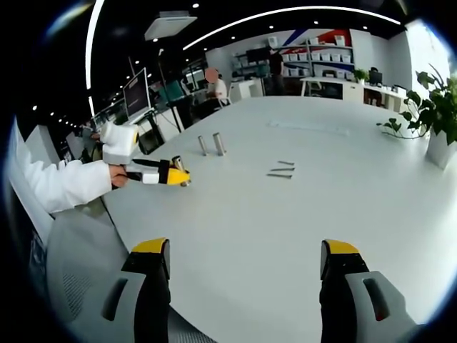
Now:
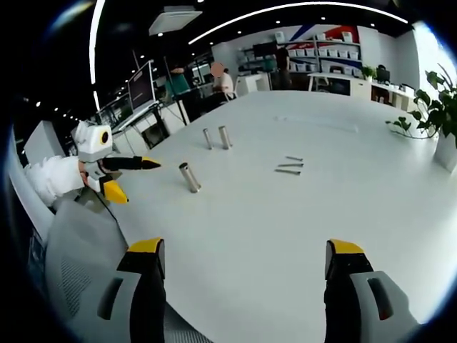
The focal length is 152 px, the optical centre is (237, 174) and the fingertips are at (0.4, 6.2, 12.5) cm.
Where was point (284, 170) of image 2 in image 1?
[277, 174]
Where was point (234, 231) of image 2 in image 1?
[230, 233]
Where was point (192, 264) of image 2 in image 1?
[191, 265]
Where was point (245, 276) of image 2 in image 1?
[242, 276]
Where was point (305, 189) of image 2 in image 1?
[298, 191]
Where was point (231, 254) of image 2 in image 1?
[228, 254]
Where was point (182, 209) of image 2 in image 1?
[179, 212]
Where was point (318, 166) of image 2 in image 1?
[310, 169]
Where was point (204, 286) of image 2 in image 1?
[203, 286]
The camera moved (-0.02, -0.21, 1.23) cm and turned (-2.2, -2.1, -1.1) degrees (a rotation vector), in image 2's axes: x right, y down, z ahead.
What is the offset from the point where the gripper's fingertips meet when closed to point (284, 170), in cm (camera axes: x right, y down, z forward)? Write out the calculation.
Match in image 1: (277, 174)
Lens distortion: small
With the camera's turn undone = (277, 174) rotated by (2.2, 2.1, 1.1) degrees = (283, 169)
Disparity in x = 283 - 284 = -1 px, too small to triangulate
Estimated depth ≈ 29.7 cm
Right of the camera ≈ 9.5 cm
Down from the camera ≈ -0.9 cm
Offset = (right, down, depth) - fingertips = (9.5, -0.9, 29.7) - (0.4, 6.2, 12.5) = (9.1, -7.1, 17.2) cm
Between the fingers? no
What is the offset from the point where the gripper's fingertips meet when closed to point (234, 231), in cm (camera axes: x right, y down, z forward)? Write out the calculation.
Match in image 1: (230, 233)
Lens distortion: small
With the camera's turn undone = (230, 233) rotated by (2.2, 2.1, 1.1) degrees = (235, 226)
Disparity in y = 226 - 231 = -5 px, too small to triangulate
Estimated depth ≈ 21.7 cm
Right of the camera ≈ -0.5 cm
Down from the camera ≈ 8.5 cm
Offset = (right, down, depth) - fingertips = (-0.5, 8.5, 21.7) - (0.4, 6.2, 12.5) = (-0.9, 2.3, 9.2) cm
Between the fingers? no
